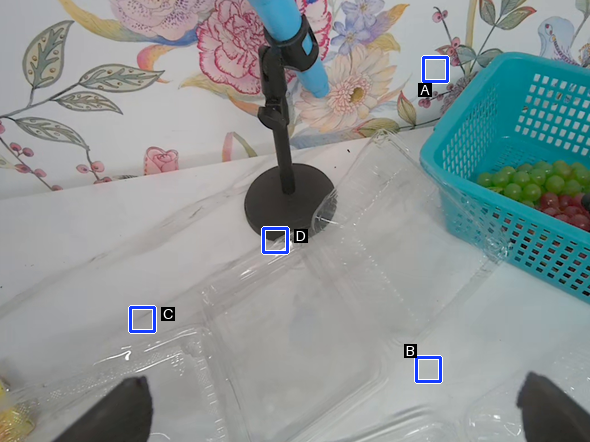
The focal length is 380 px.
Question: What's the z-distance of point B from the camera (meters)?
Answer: about 0.334 m

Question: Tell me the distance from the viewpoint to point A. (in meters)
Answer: about 0.484 m

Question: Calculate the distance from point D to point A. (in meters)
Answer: about 0.301 m

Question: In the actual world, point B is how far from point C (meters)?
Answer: about 0.273 m

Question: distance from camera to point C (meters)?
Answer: about 0.402 m

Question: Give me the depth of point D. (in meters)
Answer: about 0.439 m

